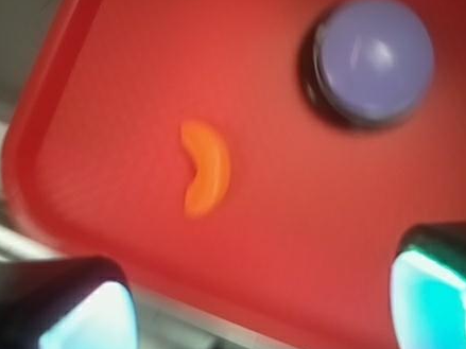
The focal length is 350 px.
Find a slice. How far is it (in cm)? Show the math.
Position in the image: (203, 167)
Opposite edges: (204, 121), (208, 213)
Apparent size = √((208 − 204)² + (213 − 121)²) = 92 px
Physical size ≈ 5.9 cm
Depth = focal length × physical size / apparent size = 350 × 5.9 / 92 = 22.4 cm
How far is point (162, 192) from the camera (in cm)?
22.7
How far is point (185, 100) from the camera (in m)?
0.228
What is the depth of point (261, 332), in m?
0.232
